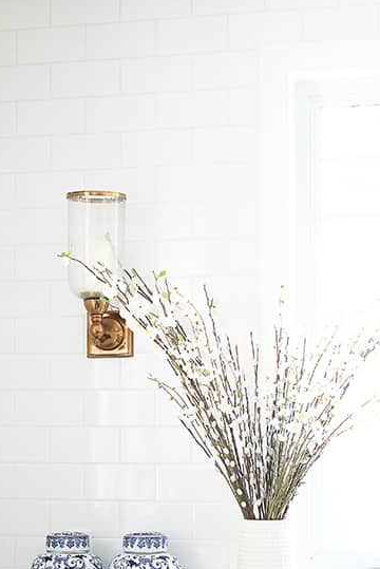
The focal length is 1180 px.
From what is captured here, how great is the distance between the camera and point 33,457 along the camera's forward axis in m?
3.38

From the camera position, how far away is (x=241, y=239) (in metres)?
3.30

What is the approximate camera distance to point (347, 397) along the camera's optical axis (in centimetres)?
324

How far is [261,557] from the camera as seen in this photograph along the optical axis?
9.77 feet

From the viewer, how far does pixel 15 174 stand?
3497 millimetres

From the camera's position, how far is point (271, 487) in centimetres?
300

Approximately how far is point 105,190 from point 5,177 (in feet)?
1.05

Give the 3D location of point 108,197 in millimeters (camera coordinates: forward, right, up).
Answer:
(3231, -222, 234)

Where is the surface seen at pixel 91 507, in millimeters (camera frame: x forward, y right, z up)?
(3322, -280, -631)

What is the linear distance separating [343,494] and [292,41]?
1269mm

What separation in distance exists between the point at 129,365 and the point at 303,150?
787 millimetres

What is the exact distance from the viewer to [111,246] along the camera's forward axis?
3239mm

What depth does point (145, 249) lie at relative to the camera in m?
3.36

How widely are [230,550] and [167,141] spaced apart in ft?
3.81

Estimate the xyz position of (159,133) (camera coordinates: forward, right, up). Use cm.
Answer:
(340, -9, 43)

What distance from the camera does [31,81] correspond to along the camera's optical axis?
352 cm

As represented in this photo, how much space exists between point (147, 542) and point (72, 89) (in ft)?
4.34

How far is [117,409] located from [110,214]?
21.6 inches
